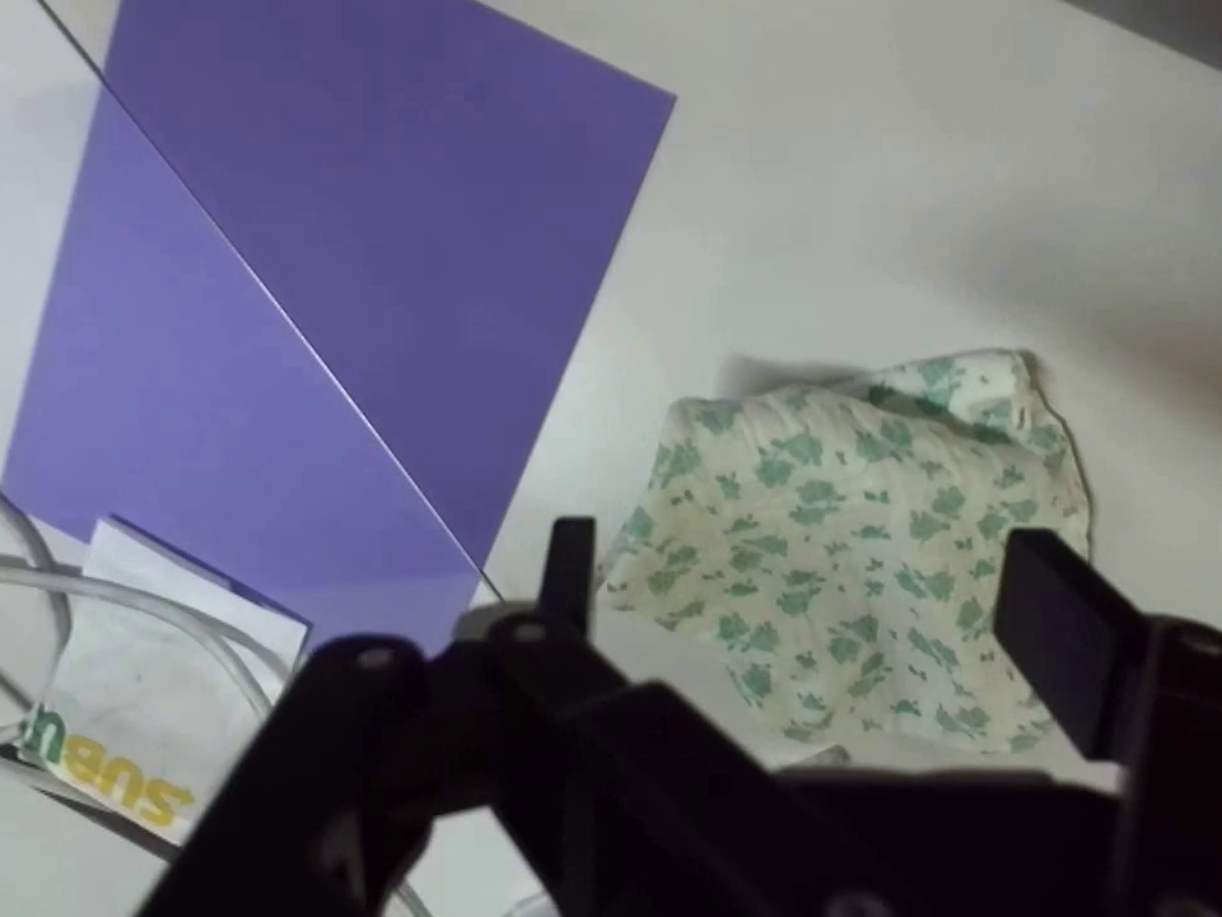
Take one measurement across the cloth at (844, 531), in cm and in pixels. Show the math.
Actual size ≈ 18.0 cm
Edges: (834, 740), (853, 379)
Size in pixels = sqrt((853 - 834)^2 + (740 - 379)^2) = 361 px
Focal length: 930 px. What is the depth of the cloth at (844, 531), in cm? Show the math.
Depth = focal length * actual size / size in pixels = 930 * 18.0 / 361 = 46.4 cm
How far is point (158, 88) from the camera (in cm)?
45.2
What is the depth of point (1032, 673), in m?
0.151
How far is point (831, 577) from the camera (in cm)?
44.8
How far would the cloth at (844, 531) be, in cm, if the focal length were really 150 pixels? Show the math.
Depth = focal length * actual size / size in pixels = 150 * 18.0 / 361 = 7.5 cm
